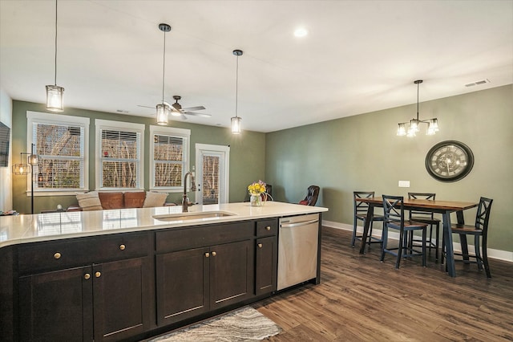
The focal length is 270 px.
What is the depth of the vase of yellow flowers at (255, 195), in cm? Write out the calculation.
Opposite edges: (259, 180), (259, 206)
Actual size ≈ 32.2 cm
Size in pixels = 206 − 180 = 26 px
Distance from the camera = focal length × actual size / size in pixels = 270 × 32.2 / 26 = 334.4 cm
